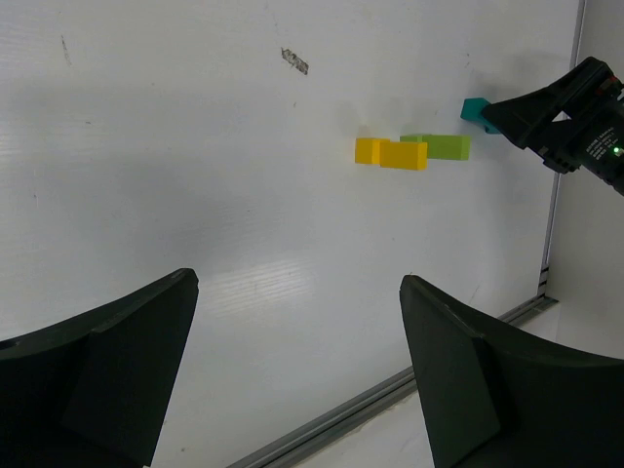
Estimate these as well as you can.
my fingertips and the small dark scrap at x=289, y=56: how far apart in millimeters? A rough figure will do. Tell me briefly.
About 252 millimetres straight-line.
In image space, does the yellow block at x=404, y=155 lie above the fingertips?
Yes.
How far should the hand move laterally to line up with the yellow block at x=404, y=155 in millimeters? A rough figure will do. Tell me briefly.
It's 91 millimetres to the right.
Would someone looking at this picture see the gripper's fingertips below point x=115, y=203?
Yes.
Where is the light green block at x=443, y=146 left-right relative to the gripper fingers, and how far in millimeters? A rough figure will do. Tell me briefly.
Approximately 141 millimetres to the right.
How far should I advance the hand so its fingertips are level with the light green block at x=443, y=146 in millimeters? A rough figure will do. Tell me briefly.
246 millimetres forward.
